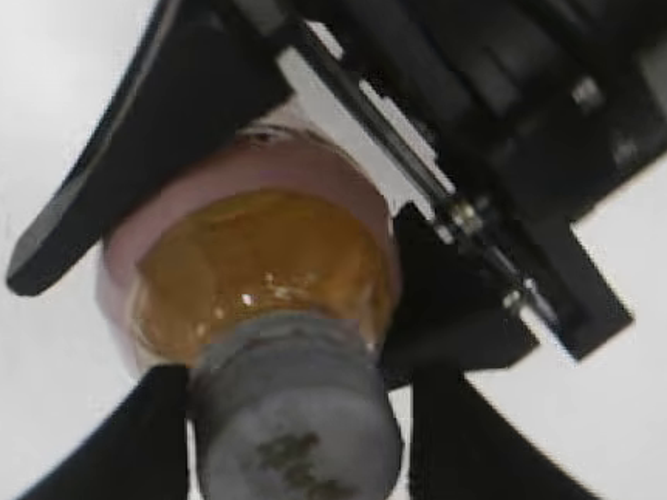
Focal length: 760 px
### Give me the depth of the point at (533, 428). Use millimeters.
385

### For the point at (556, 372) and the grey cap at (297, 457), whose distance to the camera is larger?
point at (556, 372)

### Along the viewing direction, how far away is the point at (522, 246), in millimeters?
148

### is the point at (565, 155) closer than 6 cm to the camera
No

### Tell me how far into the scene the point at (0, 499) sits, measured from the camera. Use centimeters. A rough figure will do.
33

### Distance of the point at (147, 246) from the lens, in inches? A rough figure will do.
5

